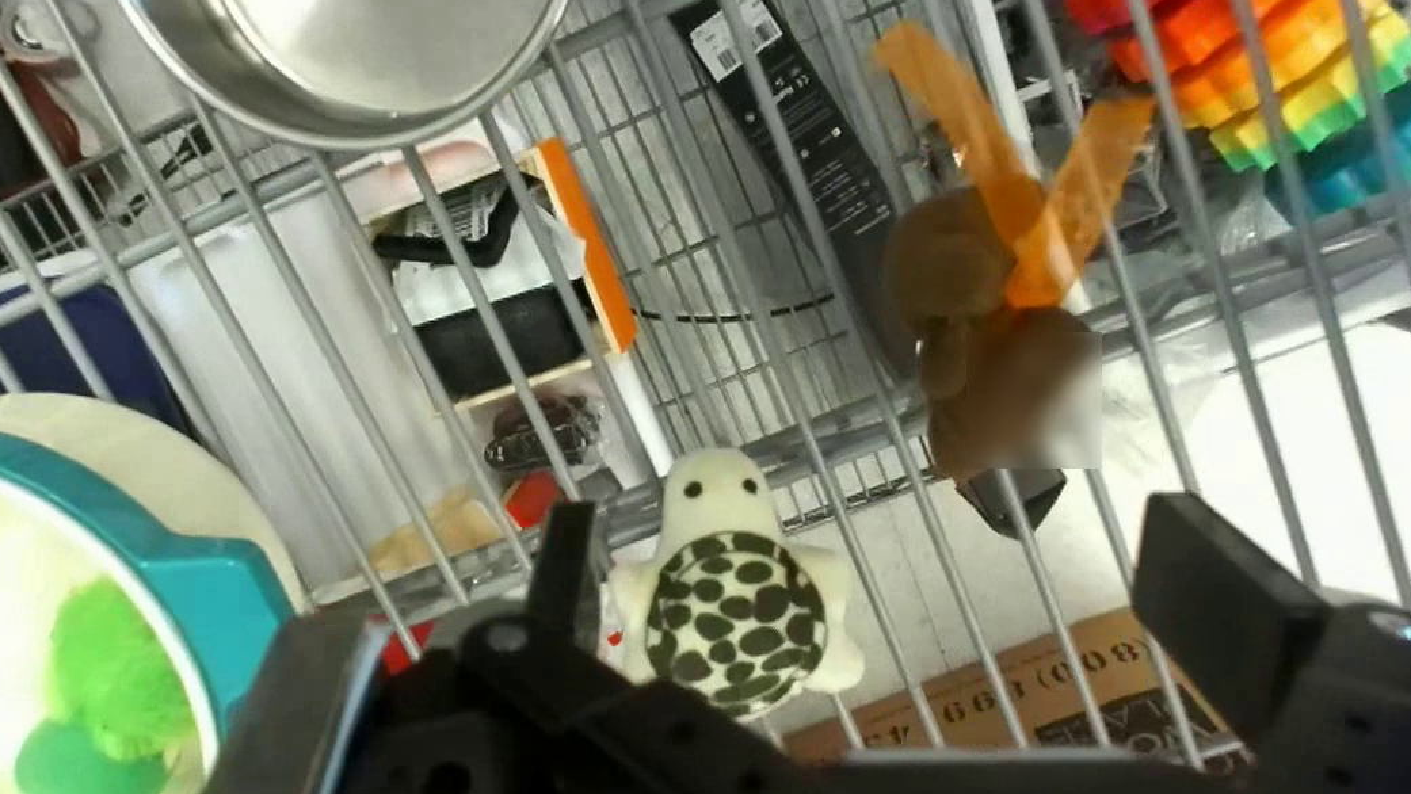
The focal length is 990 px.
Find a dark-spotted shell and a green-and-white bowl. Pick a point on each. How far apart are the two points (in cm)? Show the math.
Dark-spotted shell: pixel (739, 613), depth ~ 24.7 cm
Green-and-white bowl: pixel (199, 579), depth ~ 20.7 cm
Difference in the image plane ~ 11.5 cm
Depth difference = 24.7 - 20.7 = 4.0 cm
Straight-line distance = sqrt(difference in the image plane**2 + depth difference**2) = sqrt(11.5**2 + 4.0**2) = 12.2 cm
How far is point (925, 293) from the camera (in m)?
0.211
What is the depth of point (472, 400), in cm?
64.6
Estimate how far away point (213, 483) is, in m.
0.247
